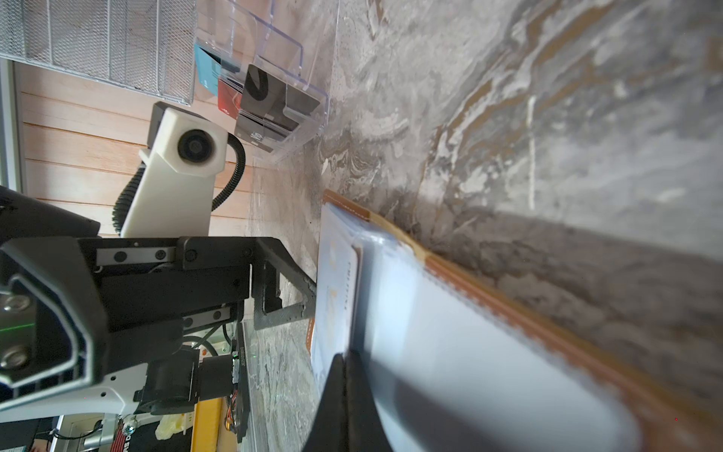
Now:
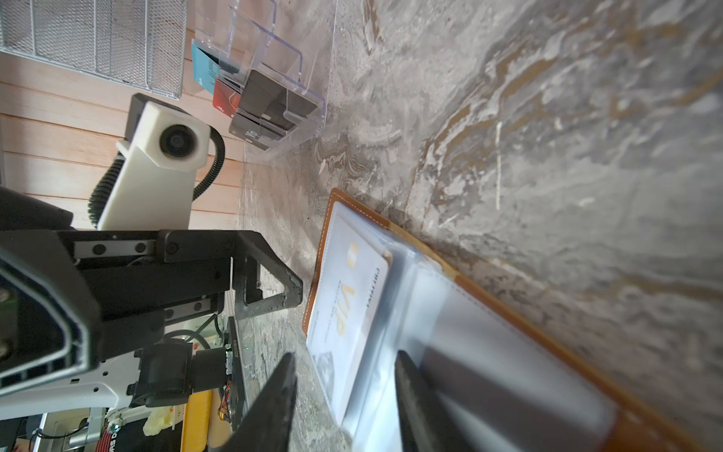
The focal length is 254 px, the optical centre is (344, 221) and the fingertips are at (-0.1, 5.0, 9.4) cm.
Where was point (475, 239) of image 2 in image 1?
[501, 248]
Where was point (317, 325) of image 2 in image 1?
[315, 342]
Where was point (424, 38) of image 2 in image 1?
[435, 10]
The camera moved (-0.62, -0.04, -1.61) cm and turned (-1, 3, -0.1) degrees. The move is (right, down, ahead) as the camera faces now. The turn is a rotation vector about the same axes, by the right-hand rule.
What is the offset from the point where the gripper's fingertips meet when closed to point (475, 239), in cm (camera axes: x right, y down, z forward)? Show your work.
Match in image 1: (501, 248)
Lens distortion: small
With the camera's turn undone = (501, 248) rotated by (1, -3, 0.1) degrees = (483, 243)
Parallax in x = 483 - 475 = 8 px, too small to triangulate
Estimated depth: about 8.5 cm
Right of the camera = (x - centre x) * depth / focal length = (475 - 344) * 8.5 / 254 = 4.4 cm
Down from the camera = (y - centre y) * depth / focal length = (239 - 221) * 8.5 / 254 = 0.6 cm
From the fingertips = (right, down, depth) - fingertips = (4.4, 0.6, 8.5) - (-0.1, 5.0, 9.4) = (4.5, -4.4, -0.9) cm
Between the fingers? no
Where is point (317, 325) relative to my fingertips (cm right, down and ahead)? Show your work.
Match in image 1: (315, 342)
Lens distortion: small
With the camera's turn undone = (315, 342) rotated by (1, -3, 0.1) degrees = (302, 337)
Parallax in x = 302 - 317 = -15 px
Pixels from centre = 302 - 344 = -42 px
Depth = (focal length * move right - pixels from centre * move ahead) / parallax = (254 * (-0.62) - (-42) * (-1.61)) / (-15) = (-157.48 - 67.62) / (-15) = -225.1 / (-15) = 15.0 cm
Right of the camera: about -1.6 cm
Down from the camera: about 5.8 cm
From the fingertips = (right, down, depth) - fingertips = (-1.6, 5.8, 15.0) - (-0.1, 5.0, 9.4) = (-1.5, 0.8, 5.6) cm
Between the fingers? no
